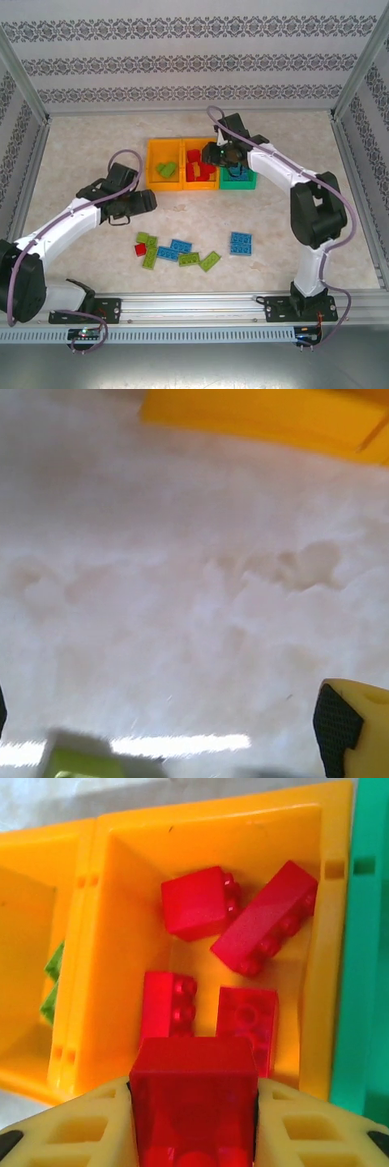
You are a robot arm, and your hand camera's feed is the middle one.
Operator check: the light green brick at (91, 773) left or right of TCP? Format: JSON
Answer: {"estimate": "left"}
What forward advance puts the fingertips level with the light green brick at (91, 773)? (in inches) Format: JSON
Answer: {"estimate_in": 1.7}
